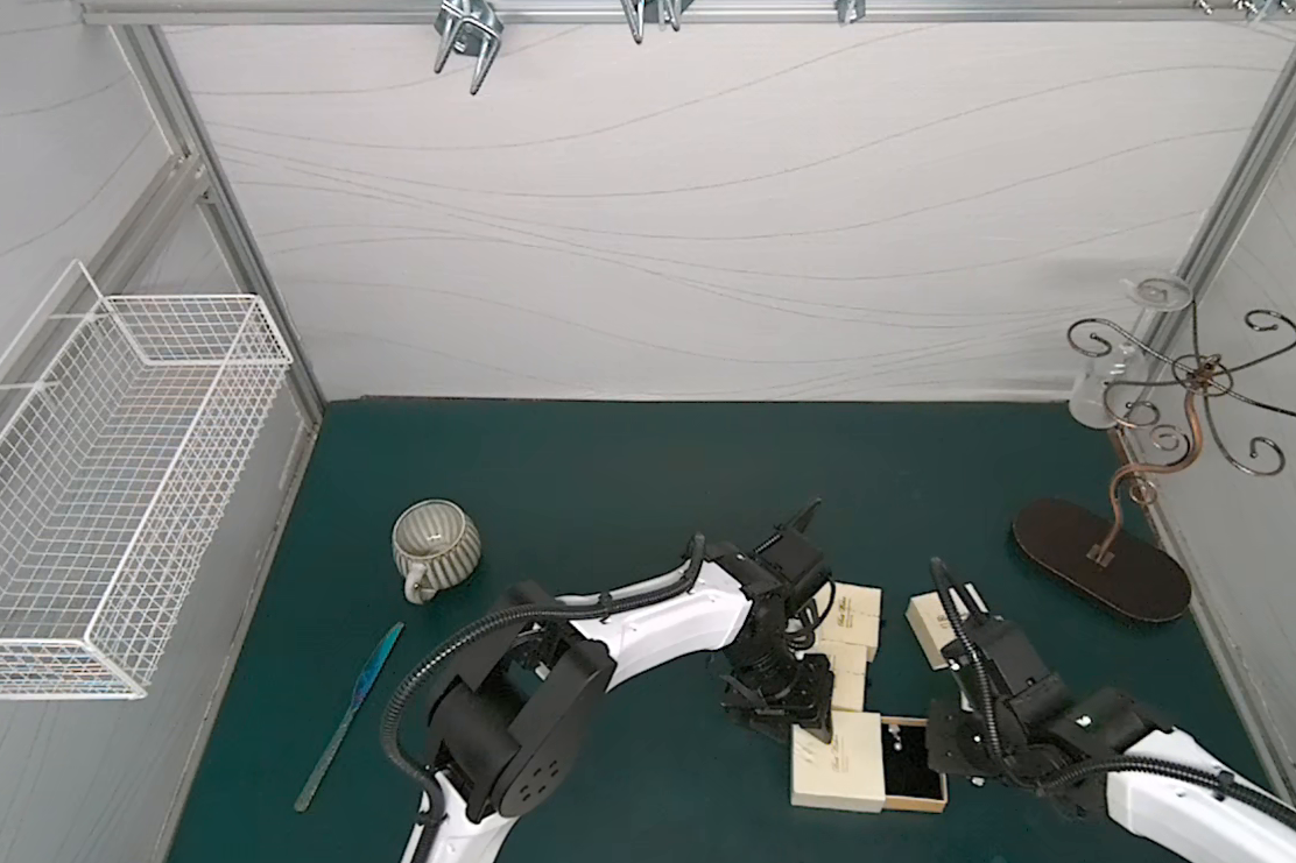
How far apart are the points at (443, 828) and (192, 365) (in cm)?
53.4
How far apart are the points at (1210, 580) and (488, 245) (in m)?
1.02
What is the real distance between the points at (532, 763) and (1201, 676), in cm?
83.3
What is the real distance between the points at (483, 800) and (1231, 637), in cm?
95.7
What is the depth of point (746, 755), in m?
0.88
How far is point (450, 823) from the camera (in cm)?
56.8
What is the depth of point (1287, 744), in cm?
96.6
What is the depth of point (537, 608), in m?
0.56
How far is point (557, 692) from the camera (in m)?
0.53
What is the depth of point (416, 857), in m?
0.59
